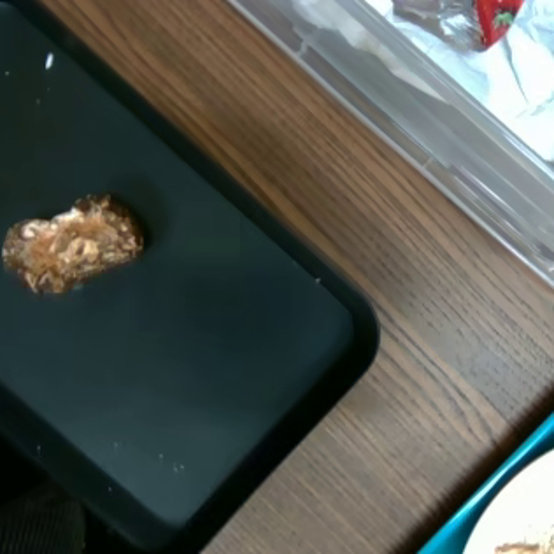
<question>Measure the width of the small brown food scrap at <63, 249> from the image. Use a full sentence.</question>
<answer>The true width of the small brown food scrap at <63, 249> is 3.1 centimetres.</answer>
